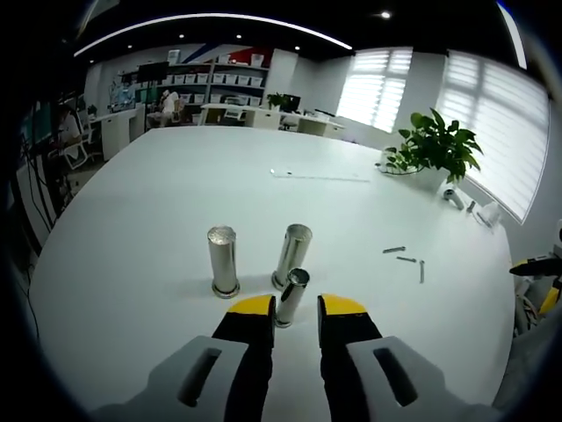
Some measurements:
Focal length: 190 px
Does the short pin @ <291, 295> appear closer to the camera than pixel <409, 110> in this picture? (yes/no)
yes
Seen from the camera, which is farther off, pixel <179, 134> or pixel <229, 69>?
pixel <229, 69>
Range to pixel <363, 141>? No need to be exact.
3.2 metres
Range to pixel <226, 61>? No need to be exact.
3.3 metres
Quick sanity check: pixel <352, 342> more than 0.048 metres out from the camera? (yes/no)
yes
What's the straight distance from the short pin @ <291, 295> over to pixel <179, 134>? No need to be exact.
0.7 metres
